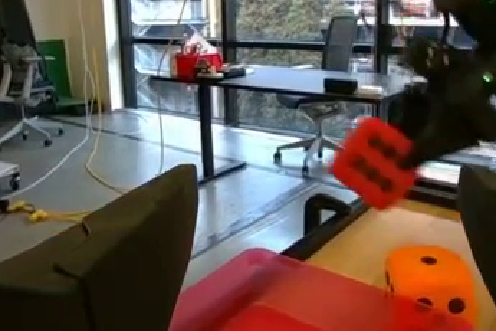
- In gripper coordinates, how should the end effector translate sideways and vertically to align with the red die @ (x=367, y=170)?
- Right by 3.2 inches and down by 7.2 inches
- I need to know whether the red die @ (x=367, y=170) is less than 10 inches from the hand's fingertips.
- No
